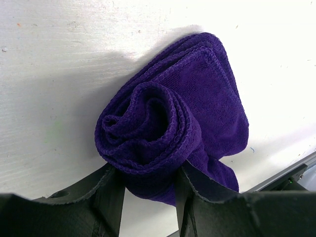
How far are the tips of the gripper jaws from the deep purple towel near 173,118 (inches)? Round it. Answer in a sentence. The distance separating the deep purple towel near 173,118 from the fingertips is 2 in.
